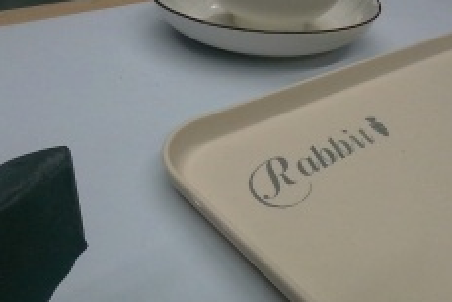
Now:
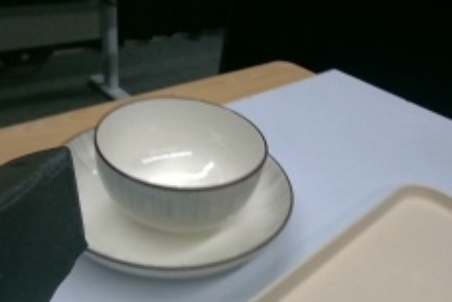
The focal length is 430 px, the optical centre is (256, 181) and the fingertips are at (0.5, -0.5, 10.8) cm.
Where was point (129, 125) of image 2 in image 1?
out of view
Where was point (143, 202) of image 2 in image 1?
out of view
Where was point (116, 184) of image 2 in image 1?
out of view
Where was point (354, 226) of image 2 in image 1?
[441, 37]
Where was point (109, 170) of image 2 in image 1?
out of view
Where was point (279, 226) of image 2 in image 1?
[366, 18]
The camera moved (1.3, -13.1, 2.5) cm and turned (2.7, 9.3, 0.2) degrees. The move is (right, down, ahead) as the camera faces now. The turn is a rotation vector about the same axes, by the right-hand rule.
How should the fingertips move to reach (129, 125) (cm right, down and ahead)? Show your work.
Same point in image 1: out of view, so can't triangulate
Estimated depth ≈ 31.2 cm
Right of the camera = (x − centre x) × depth / focal length = (129 − 256) × 31.2 / 430 = -9.2 cm
Down from the camera = (y − centre y) × depth / focal length = (125 − 181) × 31.2 / 430 = -4.1 cm
Offset = (right, down, depth) − fingertips = (-9.2, -4.1, 31.2) − (0.5, -0.5, 10.8) = (-9.7, -3.6, 20.4) cm
Between the fingers? no
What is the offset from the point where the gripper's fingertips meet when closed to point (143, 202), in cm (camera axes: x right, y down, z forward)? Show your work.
Same point in image 1: out of view, so can't triangulate
Estimated depth ≈ 25.2 cm
Right of the camera = (x − centre x) × depth / focal length = (143 − 256) × 25.2 / 430 = -6.6 cm
Down from the camera = (y − centre y) × depth / focal length = (202 − 181) × 25.2 / 430 = 1.2 cm
Offset = (right, down, depth) − fingertips = (-6.6, 1.2, 25.2) − (0.5, -0.5, 10.8) = (-7.1, 1.7, 14.4) cm
Between the fingers? no
